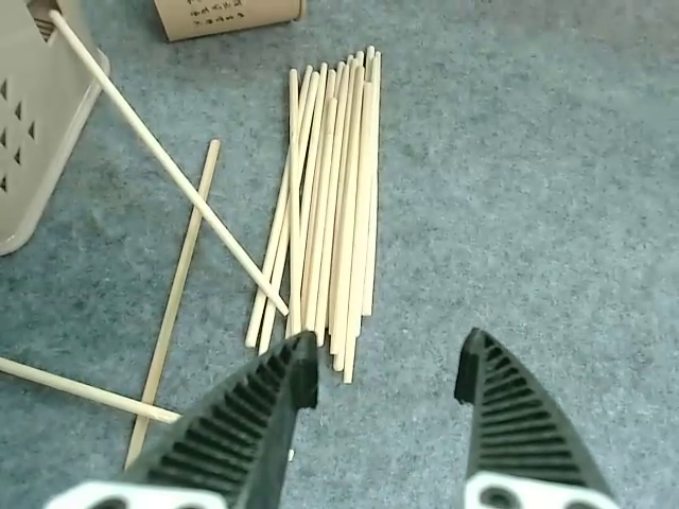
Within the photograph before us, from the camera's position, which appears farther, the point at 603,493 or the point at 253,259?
the point at 253,259

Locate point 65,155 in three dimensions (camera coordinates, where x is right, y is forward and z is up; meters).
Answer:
(-0.160, 0.270, 0.056)

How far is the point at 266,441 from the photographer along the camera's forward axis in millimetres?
92

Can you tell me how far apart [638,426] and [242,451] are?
277 mm

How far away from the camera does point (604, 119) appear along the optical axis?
359 mm

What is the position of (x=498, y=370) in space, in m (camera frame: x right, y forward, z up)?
(0.033, 0.108, -0.026)

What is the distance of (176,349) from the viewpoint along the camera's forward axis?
0.804 feet

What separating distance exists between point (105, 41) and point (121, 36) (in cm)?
1.0

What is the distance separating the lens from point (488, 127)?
33.4cm

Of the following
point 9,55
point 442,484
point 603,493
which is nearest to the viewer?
point 603,493

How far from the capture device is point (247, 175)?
0.286 meters

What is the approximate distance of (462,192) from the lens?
31.1cm

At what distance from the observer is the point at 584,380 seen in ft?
0.930

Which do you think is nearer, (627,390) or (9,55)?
(9,55)

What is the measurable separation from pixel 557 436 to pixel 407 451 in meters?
0.178

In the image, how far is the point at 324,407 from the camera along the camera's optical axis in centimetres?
25.0

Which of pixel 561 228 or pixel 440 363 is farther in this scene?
pixel 561 228

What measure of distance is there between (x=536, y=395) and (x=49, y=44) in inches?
10.55

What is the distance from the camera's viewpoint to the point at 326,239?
27.0 cm

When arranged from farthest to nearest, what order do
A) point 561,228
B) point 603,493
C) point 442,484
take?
1. point 561,228
2. point 442,484
3. point 603,493

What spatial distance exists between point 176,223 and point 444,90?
0.203 meters

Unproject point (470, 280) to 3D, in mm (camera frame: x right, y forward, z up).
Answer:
(72, 290, -15)

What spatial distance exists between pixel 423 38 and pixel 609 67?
15.4 cm
